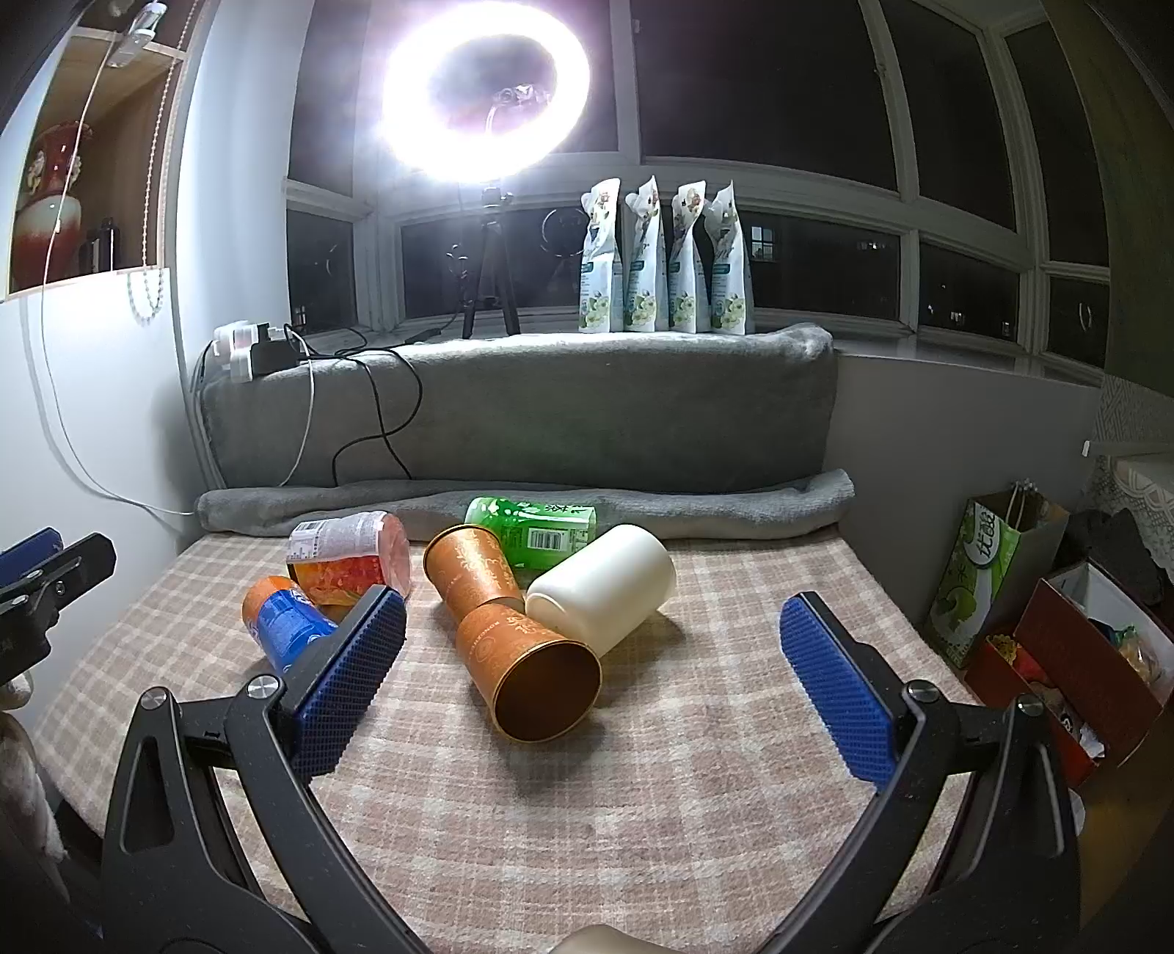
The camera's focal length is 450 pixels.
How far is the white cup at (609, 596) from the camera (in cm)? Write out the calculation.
True size ≈ 6.9 cm
Endpoints: (572, 554), (635, 627)
Size in the image = √((635 - 572)² + (627 - 554)²) = 96 px
Distance from the camera = focal length × true size / size in the image = 450 × 6.9 / 96 = 32.3 cm
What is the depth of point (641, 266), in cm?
59.2
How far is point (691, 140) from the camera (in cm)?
100.1
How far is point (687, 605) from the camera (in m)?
0.365
